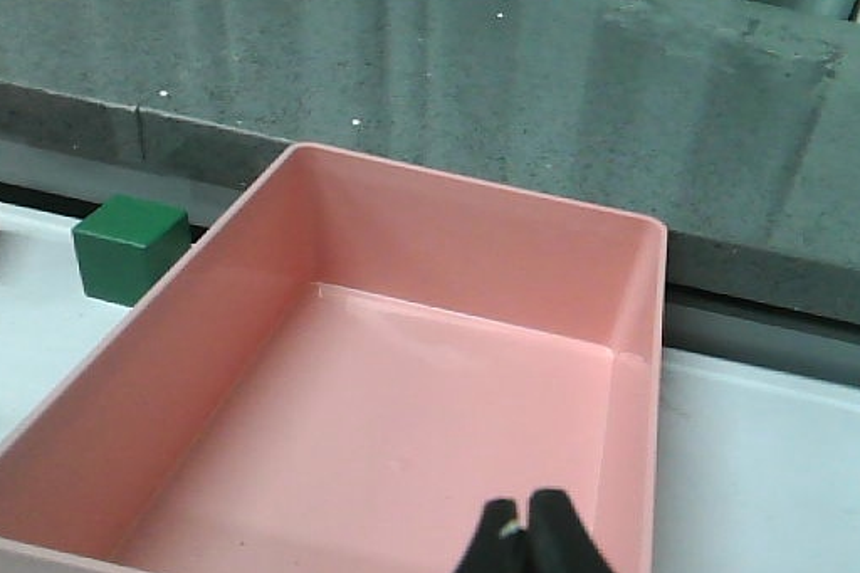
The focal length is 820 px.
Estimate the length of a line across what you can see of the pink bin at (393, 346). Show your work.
Actual size ≈ 23.5 cm
Edge pixels: (59, 388), (650, 517)
Apparent size = √((650 - 59)² + (517 - 388)²) = 605 px
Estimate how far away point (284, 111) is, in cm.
56.7
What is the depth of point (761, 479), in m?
0.49
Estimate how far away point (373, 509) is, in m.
0.42
